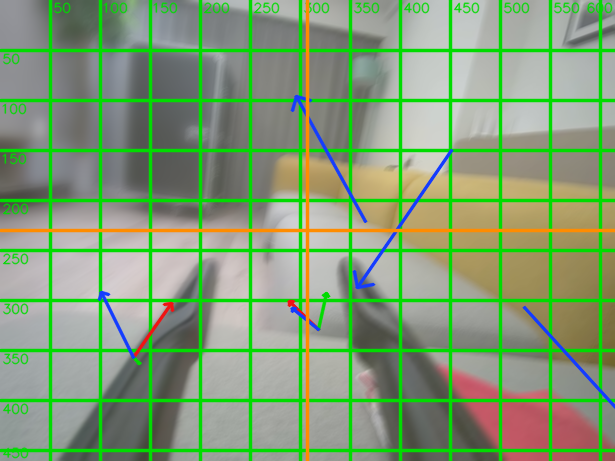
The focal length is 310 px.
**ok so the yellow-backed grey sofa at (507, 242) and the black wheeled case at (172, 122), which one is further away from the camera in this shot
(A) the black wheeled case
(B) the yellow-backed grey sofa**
A

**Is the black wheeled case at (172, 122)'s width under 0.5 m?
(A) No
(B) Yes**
A

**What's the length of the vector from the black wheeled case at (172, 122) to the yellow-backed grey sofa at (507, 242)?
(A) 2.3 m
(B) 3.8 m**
A

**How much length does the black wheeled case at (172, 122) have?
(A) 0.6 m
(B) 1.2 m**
B

